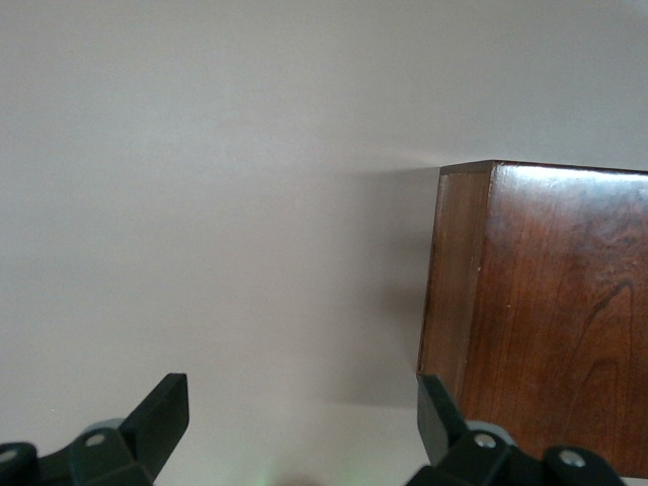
How much more forward travel do the fingers need to be level with the block seen at column 534, row 336?
25.6 cm
Relative to where the hand is now, is the block seen at column 534, row 336 left or right?
Right
